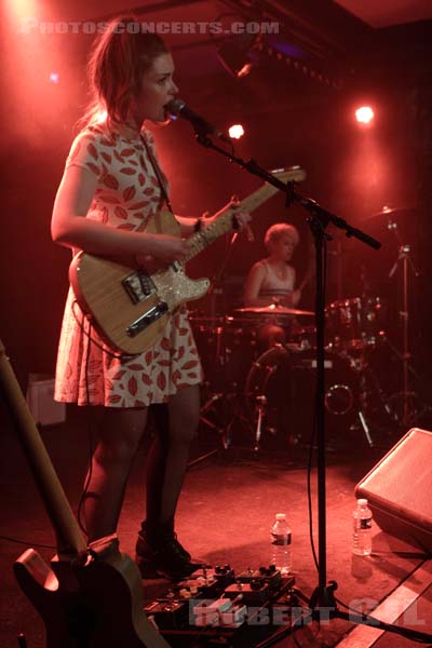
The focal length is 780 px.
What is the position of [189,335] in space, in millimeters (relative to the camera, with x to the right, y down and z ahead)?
(-102, 44, 3004)

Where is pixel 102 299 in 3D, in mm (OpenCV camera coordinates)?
(-371, -79, 2539)

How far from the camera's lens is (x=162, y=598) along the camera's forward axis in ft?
8.47

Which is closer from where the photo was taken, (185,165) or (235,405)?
(235,405)

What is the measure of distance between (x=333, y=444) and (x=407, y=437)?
101 inches

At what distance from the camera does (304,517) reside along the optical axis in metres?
3.99

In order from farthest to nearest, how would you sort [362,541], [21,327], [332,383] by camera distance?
[21,327], [332,383], [362,541]

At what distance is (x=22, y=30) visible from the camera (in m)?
6.71

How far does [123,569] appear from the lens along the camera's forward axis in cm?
178

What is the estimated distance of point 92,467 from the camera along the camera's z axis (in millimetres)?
2730

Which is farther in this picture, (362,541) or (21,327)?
(21,327)

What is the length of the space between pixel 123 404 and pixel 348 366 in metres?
3.94

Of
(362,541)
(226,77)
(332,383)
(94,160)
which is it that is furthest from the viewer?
(226,77)

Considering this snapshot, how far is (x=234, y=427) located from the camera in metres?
6.71

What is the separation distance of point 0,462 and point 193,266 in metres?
4.14

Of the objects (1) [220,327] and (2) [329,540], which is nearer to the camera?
(2) [329,540]

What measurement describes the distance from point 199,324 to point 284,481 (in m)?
1.93

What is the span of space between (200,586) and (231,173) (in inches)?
279

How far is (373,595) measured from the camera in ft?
9.50

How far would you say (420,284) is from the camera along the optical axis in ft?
26.6

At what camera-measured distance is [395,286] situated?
26.9 feet

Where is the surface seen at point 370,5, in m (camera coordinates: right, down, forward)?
(1.49, -3.06, 7.49)

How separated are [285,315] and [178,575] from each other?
11.1 ft
